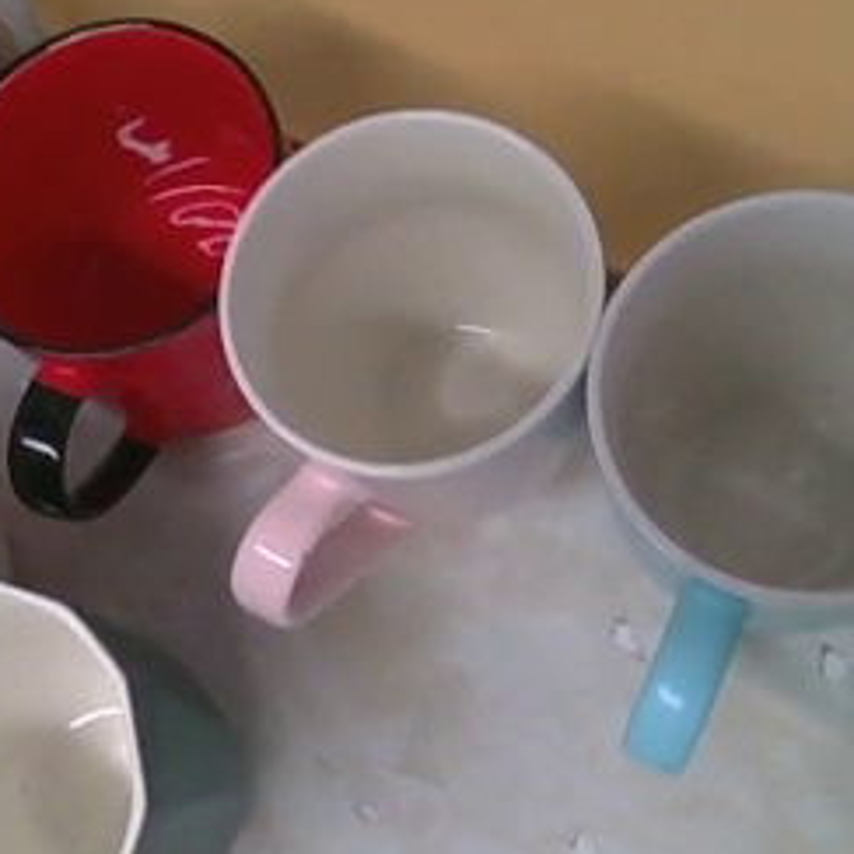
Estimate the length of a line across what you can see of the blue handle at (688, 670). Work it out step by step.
True span ≈ 3.6 cm
Edge pixels: (651, 764), (719, 592)
Span in the image = √((719 − 651)² + (764 − 592)²) = 185 px
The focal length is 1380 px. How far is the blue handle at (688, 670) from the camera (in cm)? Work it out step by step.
Depth = focal length × true span / span in the image = 1380 × 3.6 / 185 = 26.9 cm
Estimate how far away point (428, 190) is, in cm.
31.5
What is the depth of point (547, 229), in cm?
30.0
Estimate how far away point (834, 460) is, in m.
0.352
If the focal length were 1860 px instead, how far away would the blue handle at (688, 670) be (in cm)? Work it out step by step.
Depth = focal length × true span / span in the image = 1860 × 3.6 / 185 = 36.2 cm
